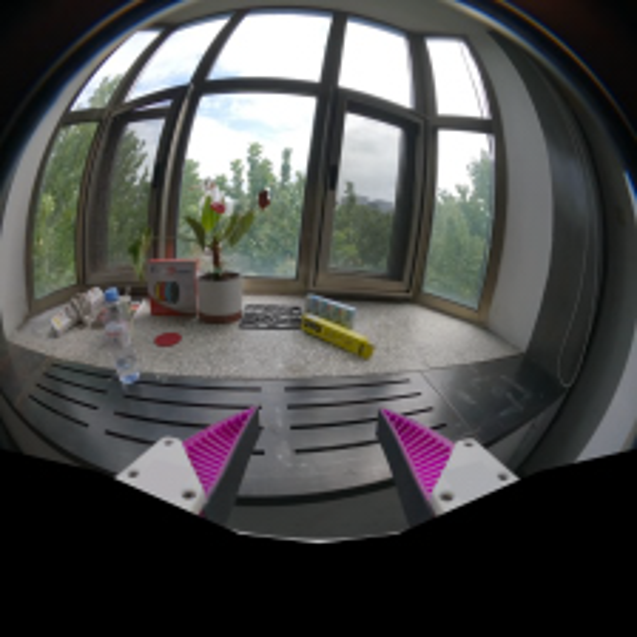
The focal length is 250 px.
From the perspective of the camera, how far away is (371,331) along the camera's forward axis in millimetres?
907

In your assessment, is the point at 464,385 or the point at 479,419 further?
the point at 464,385

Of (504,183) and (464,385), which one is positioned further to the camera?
(504,183)

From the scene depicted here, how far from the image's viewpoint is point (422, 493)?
0.218 ft

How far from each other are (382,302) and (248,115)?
1.24 m

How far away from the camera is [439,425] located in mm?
449

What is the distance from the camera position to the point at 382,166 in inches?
42.87

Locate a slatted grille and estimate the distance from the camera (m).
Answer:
[314, 405], 0.497 m

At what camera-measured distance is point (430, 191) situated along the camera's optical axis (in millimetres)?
1124

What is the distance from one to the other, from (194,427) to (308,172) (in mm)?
1145

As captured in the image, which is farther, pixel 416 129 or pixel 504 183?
pixel 416 129

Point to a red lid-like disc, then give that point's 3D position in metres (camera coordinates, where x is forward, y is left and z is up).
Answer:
[166,339], at (0.647, 0.460, -0.067)

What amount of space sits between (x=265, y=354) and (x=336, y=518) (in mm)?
846

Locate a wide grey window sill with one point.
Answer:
(399,348)

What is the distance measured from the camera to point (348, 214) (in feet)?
3.78

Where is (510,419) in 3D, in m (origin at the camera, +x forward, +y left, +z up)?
(0.439, -0.482, -0.256)

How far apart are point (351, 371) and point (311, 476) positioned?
13.13 inches

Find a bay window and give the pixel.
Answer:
[285,157]

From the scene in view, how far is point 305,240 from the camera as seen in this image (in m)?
1.18

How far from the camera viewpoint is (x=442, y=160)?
1.06 meters

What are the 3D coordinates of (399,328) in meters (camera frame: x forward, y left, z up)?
(0.959, -0.322, -0.043)

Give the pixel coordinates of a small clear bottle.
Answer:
(123, 362)

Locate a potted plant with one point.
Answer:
(220, 263)
